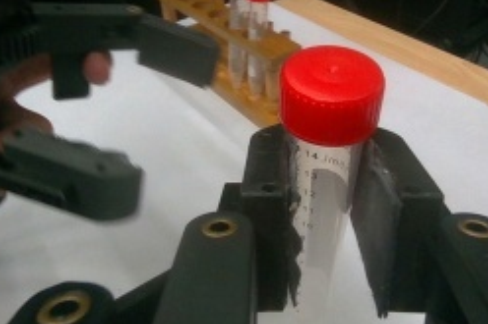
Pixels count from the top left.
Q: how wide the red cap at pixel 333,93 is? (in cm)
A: 1.8
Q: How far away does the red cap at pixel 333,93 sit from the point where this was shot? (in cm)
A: 7.2
